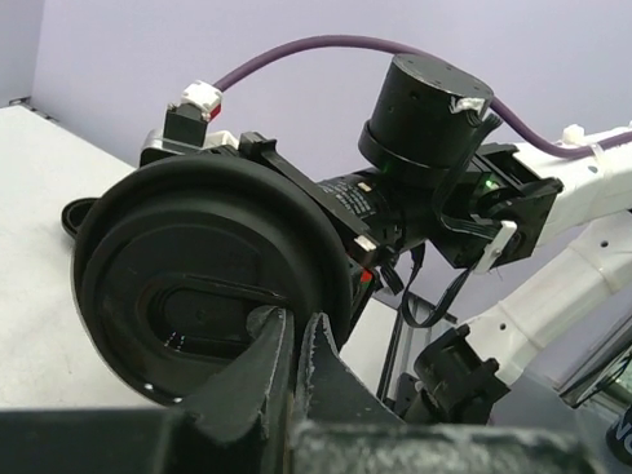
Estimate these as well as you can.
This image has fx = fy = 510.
**Question:** How far away does point (x=553, y=16) sit from the point where this was shot? [centimeters]
**Answer:** 64.3 centimeters.

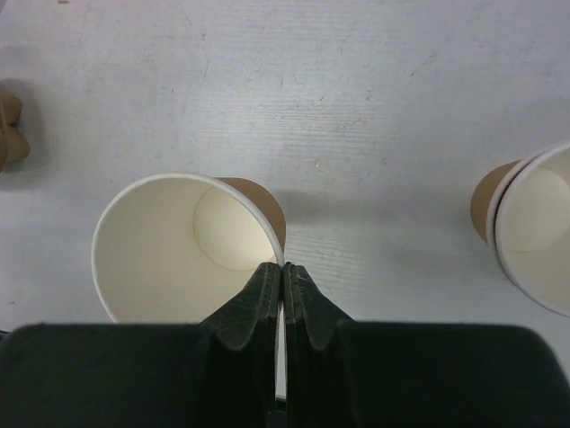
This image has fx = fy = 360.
**Question:** How far away does point (x=458, y=157) sit from the point where this was shot? [centimeters]
**Answer:** 26.7 centimeters.

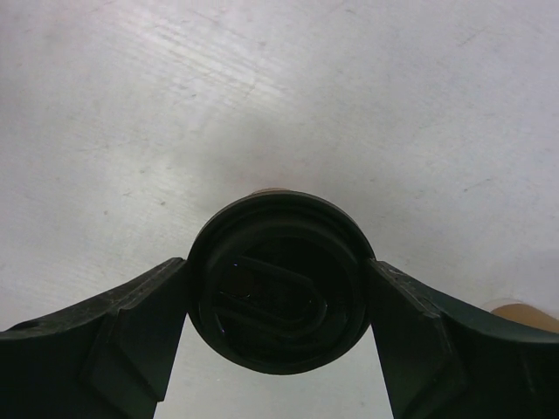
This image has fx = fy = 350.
**Question:** How far away does point (x=370, y=344) sit from the point where this was shot? [centimeters]
**Answer:** 27.5 centimeters.

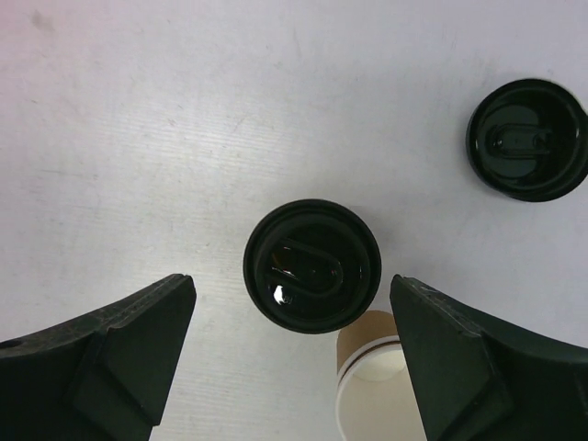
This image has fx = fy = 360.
**Question:** How far away does point (x=170, y=239) sit from the point where this was shot? [centimeters]
**Answer:** 32.4 centimeters.

